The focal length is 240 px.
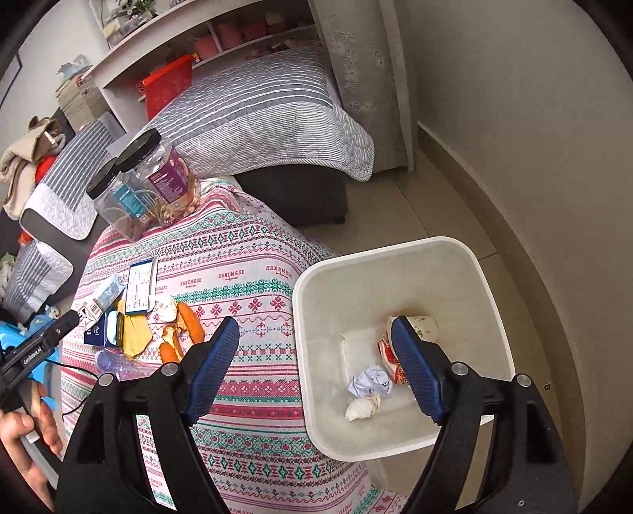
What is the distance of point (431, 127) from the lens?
63.4cm

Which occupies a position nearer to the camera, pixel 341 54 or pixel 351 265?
pixel 351 265

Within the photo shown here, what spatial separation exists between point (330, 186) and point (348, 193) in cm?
19.4

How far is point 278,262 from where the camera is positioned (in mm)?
311

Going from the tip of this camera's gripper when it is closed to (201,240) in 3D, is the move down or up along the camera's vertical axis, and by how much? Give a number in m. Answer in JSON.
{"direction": "up", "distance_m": 0.064}

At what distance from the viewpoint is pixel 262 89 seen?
1.175ft

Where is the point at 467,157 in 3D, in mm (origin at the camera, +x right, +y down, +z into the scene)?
(407, -270, 522)

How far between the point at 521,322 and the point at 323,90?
2.146 ft

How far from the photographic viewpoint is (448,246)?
0.266m

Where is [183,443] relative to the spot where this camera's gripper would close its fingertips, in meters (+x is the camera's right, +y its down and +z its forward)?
(-0.035, 0.011, -0.087)

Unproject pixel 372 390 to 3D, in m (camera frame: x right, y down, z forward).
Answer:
(0.098, 0.232, 0.373)

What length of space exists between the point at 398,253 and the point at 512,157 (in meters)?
0.389

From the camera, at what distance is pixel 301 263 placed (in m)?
0.358

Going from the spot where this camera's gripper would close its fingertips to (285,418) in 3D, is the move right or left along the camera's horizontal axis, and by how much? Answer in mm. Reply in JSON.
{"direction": "left", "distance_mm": 32}

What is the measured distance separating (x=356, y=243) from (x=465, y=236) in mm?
294

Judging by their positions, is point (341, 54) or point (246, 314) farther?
point (341, 54)

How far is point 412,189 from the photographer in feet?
2.157

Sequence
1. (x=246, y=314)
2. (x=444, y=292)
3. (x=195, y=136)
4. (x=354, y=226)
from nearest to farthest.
(x=246, y=314), (x=444, y=292), (x=195, y=136), (x=354, y=226)

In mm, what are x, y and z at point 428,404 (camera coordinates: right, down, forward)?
(38, 49, 65)

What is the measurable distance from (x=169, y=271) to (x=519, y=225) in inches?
27.80

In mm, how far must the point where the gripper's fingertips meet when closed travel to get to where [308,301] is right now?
159

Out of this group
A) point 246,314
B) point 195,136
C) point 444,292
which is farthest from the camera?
point 195,136

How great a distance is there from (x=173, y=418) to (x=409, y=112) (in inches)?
25.71

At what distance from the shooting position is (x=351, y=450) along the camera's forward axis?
0.586 ft

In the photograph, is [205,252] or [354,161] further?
[354,161]

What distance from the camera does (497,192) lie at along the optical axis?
0.450 m

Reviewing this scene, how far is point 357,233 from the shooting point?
61.9 cm
